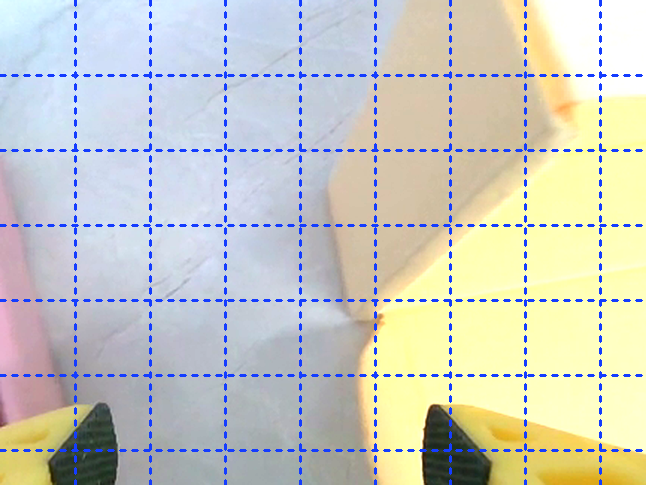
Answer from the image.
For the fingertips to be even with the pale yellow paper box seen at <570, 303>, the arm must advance 67 mm.
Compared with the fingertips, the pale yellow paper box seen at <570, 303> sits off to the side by 85 mm right.
